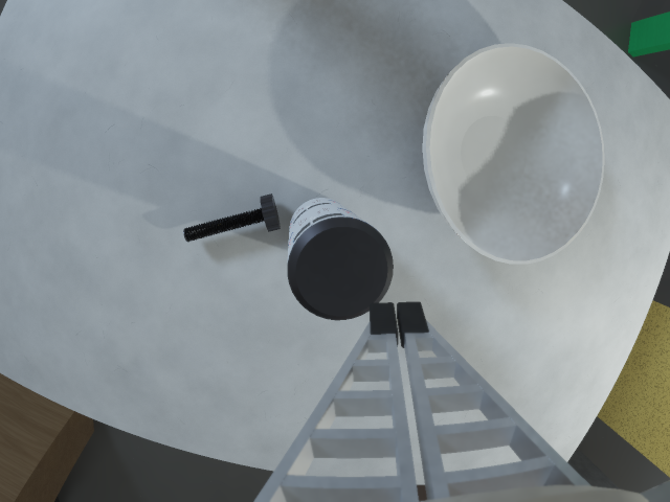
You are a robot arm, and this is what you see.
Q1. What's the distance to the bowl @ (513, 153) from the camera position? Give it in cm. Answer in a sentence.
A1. In camera coordinates, the bowl @ (513, 153) has a depth of 30 centimeters.

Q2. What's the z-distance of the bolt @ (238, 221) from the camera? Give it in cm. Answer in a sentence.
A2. From the lens, the bolt @ (238, 221) is about 28 centimeters away.

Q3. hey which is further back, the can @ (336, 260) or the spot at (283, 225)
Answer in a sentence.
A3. Ranking the can @ (336, 260) and the spot at (283, 225) by depth, the farther comes out as the spot at (283, 225).

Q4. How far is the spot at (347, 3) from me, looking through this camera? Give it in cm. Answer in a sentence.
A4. From where the picture was taken, the spot at (347, 3) is about 26 centimeters away.

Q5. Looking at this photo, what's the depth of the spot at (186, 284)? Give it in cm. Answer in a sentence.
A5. The spot at (186, 284) sits 30 centimeters from the camera.

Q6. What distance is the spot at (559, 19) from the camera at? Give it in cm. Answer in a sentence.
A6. Measured from the camera, the spot at (559, 19) is 28 centimeters away.

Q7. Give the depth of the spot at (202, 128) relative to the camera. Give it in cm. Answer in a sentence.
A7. In camera coordinates, the spot at (202, 128) has a depth of 27 centimeters.

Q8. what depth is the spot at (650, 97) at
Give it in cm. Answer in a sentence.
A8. Looking through the camera, the spot at (650, 97) is about 31 centimeters away.

